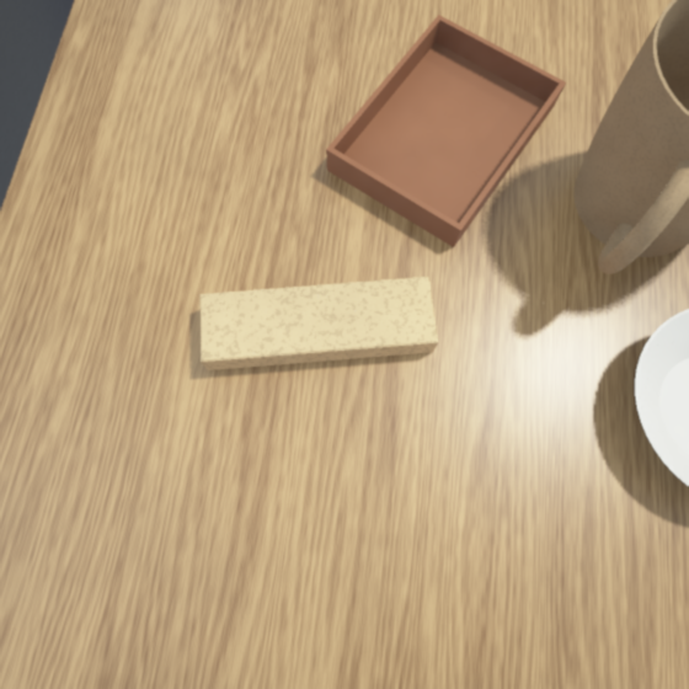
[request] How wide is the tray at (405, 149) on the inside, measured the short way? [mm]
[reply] 83 mm
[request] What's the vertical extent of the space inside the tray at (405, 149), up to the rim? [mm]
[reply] 17 mm
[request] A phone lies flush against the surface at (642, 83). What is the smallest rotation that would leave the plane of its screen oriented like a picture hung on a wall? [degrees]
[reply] 1°
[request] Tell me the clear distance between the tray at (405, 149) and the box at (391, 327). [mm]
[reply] 31 mm
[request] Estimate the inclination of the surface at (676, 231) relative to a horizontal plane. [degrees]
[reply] 84°
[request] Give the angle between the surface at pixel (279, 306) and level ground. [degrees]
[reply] 0°
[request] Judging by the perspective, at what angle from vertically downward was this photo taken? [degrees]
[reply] 17°
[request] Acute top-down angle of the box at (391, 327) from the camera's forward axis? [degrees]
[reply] 85°
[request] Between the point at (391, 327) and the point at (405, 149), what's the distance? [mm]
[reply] 120 mm
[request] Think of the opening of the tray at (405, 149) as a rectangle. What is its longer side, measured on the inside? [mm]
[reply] 113 mm
